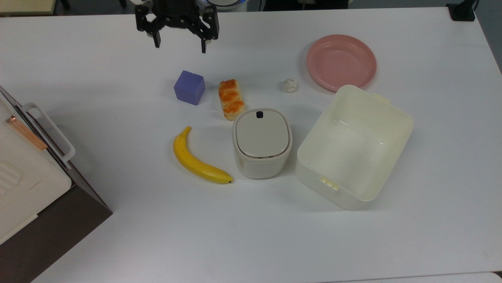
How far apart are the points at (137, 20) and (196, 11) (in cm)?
11.5
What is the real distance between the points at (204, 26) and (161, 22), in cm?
8.0
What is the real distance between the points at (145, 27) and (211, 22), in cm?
13.1
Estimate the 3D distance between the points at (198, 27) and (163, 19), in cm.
6.4
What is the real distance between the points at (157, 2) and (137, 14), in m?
0.07
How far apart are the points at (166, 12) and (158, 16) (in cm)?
5.1
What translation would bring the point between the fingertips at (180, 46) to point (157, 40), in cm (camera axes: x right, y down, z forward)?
-4.3, -0.7, -1.8
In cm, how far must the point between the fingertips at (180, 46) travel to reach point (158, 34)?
4.8
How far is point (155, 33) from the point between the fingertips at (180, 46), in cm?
5.6
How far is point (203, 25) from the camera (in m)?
0.66
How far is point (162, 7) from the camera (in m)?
0.58
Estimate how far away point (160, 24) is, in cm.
63.7
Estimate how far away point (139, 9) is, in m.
0.61
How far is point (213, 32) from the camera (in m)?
0.65
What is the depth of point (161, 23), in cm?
63.3
